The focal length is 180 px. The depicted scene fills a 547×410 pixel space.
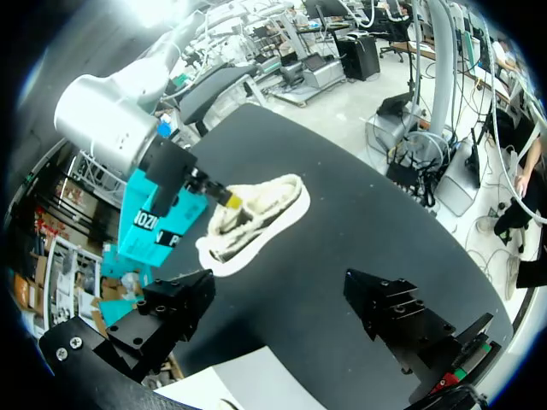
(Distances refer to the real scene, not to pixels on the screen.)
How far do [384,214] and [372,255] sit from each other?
0.247 feet

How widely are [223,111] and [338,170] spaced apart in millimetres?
2876

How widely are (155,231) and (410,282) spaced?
57.7cm

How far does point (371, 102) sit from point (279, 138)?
1485 mm

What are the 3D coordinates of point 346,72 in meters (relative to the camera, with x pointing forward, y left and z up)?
(1.586, -0.814, 1.659)

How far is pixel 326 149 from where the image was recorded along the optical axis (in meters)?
0.39

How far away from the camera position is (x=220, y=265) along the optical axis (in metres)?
0.33

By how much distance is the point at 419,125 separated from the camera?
0.91m

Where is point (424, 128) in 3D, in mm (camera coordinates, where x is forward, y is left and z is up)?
(908, -1078, 606)

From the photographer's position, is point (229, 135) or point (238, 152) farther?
point (229, 135)

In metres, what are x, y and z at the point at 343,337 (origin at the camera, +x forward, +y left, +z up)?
(0.219, -0.101, -0.200)

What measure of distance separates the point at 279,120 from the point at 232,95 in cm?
263.4

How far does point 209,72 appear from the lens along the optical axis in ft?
6.44

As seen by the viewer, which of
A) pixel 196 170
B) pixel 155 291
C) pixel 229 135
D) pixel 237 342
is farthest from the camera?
pixel 229 135

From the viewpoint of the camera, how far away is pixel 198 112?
1.09 metres

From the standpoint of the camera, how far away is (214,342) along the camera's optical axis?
298 millimetres

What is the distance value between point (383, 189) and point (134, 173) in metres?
0.88

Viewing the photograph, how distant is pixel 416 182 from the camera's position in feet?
2.65

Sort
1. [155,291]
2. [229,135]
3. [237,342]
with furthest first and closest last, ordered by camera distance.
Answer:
[229,135]
[237,342]
[155,291]

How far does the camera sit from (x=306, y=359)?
0.730 ft

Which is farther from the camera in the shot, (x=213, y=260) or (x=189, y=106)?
(x=189, y=106)

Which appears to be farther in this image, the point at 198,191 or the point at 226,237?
the point at 226,237

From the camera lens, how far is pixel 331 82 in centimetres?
160.6
